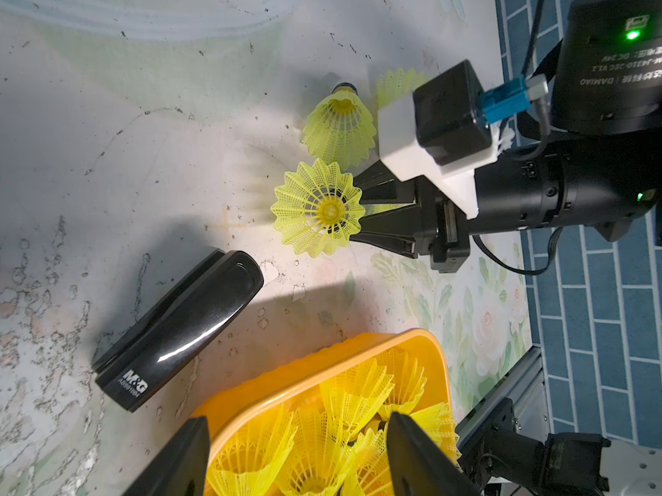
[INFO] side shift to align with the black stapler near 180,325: 6 cm to the left
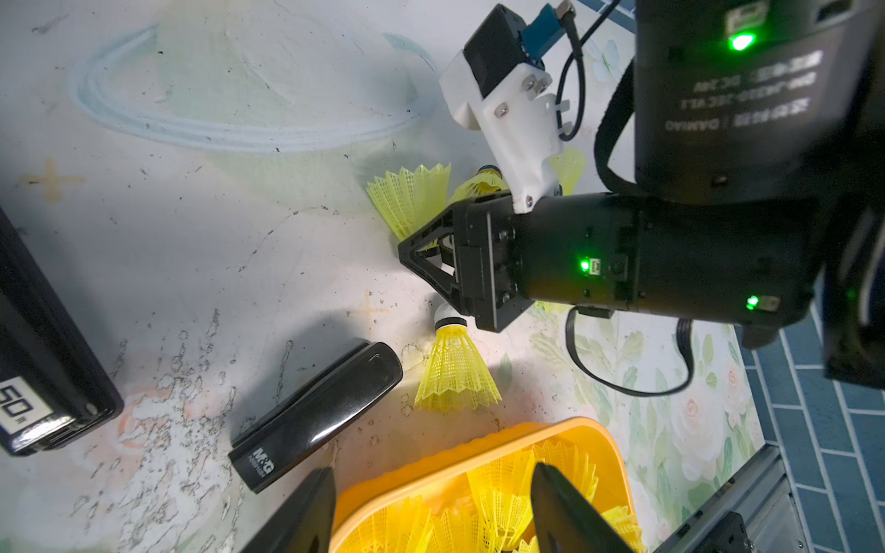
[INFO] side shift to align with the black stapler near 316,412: 6 cm to the left
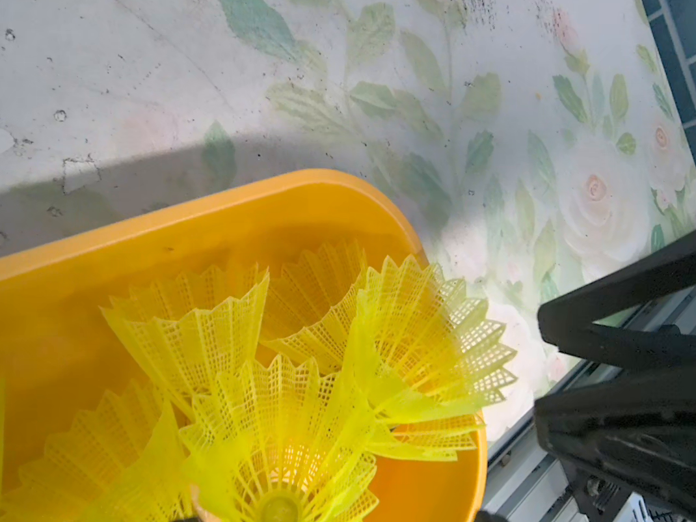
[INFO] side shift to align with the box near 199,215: 5 cm to the left
